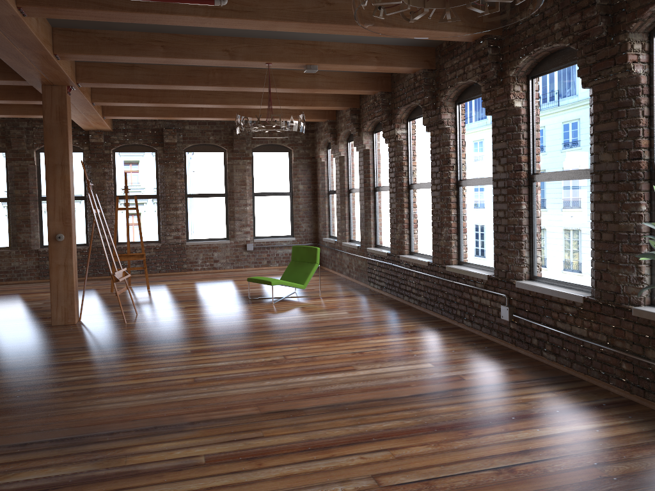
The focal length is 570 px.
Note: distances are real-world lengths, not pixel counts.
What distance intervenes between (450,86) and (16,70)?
496 cm

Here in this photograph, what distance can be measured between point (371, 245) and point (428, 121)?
316 cm

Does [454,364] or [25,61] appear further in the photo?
[25,61]

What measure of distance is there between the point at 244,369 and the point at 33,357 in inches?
91.9

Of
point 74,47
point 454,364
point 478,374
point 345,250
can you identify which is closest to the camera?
point 478,374

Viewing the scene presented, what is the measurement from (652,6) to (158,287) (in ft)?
29.2

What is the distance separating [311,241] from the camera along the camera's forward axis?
13.2 metres

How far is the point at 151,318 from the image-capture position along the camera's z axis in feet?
24.9

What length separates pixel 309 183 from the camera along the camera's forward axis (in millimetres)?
13108

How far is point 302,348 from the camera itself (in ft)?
19.3

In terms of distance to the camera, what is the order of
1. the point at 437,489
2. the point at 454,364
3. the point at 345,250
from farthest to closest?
1. the point at 345,250
2. the point at 454,364
3. the point at 437,489

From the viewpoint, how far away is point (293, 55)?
654 cm

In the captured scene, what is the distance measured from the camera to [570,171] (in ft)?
16.5

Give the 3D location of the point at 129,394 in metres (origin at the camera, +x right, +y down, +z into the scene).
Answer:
(-1.60, 1.42, 4.58)

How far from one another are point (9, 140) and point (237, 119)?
738 centimetres

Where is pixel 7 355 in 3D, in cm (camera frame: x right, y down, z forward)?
(-332, 142, 588)

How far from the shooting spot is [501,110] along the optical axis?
226 inches

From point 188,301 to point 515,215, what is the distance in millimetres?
5354

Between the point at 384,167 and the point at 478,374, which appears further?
the point at 384,167

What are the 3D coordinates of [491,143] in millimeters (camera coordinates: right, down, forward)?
(1822, -842, 6293)

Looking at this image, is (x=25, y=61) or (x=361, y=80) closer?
(x=25, y=61)

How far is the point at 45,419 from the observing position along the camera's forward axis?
410 cm

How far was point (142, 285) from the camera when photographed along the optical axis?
10.8 m
